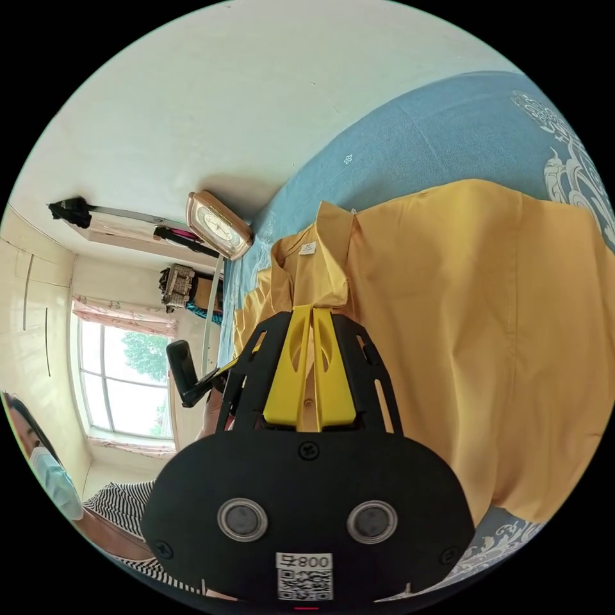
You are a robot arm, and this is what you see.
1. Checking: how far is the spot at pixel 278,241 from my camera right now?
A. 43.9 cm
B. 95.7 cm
A. 43.9 cm
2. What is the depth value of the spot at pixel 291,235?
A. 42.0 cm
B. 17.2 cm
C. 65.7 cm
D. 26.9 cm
A. 42.0 cm
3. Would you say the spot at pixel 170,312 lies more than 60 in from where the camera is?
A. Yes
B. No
A. Yes
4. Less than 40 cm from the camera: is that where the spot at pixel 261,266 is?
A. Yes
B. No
B. No
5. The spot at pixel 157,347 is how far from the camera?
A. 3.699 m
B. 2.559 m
B. 2.559 m
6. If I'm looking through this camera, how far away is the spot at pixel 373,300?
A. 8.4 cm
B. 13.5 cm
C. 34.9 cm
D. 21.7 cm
D. 21.7 cm
